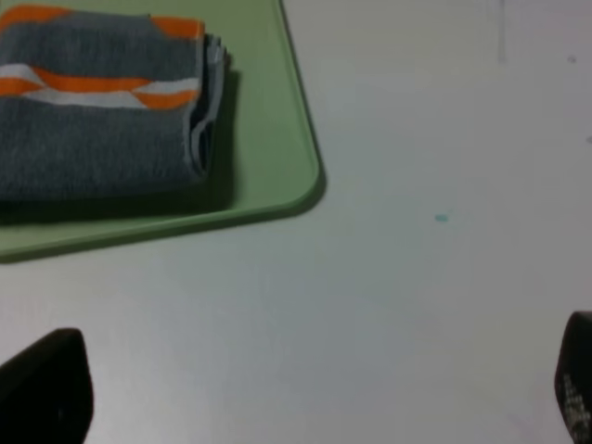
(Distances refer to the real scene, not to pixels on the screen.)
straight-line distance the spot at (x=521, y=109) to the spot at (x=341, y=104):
4.9 inches
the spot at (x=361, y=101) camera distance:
15.8 inches
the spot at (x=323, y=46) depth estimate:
17.1 inches
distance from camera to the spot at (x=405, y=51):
16.9 inches
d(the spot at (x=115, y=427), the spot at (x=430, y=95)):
13.8 inches
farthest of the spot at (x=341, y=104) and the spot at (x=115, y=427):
The spot at (x=341, y=104)
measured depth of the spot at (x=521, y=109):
15.4 inches
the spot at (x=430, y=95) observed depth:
15.9 inches
